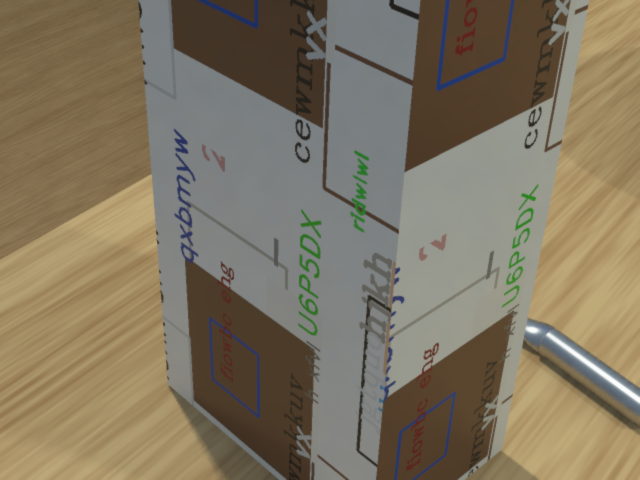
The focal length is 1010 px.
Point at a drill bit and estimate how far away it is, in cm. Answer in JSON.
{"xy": [585, 368], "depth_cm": 34.9}
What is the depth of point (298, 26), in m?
0.22
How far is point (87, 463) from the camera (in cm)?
31.9
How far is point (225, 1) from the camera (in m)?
0.24
